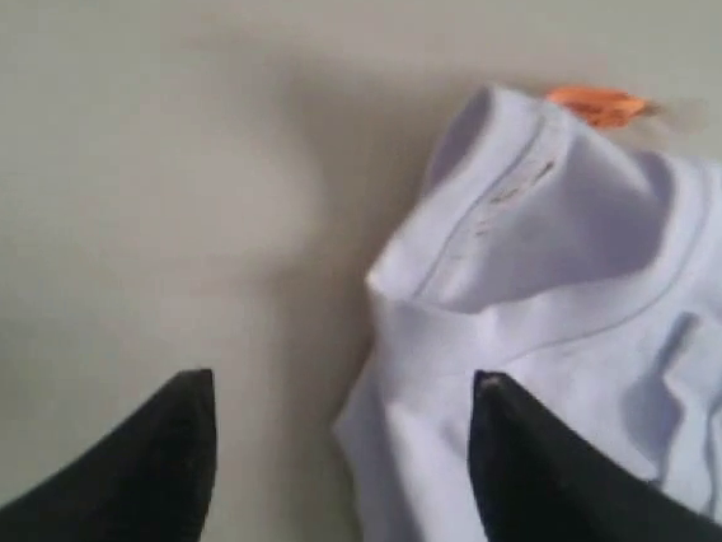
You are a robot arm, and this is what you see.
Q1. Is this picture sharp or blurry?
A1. Blurry and soft

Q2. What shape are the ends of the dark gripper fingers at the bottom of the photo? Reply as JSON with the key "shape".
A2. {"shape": "blunt with rounded corners"}

Q3. what depth is the surface at x=52, y=430 at
(in meters)
A3. 0.141

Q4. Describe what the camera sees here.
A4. A crumpled pale cloth with visible seams lies on a plain beige surface, filling much of the right side. A small orange item pokes out behind its upper edge. Two dark gripper fingers reach in from the bottom, one of them over the cloth.

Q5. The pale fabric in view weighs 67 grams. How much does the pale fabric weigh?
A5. The pale fabric weighs 67 grams.

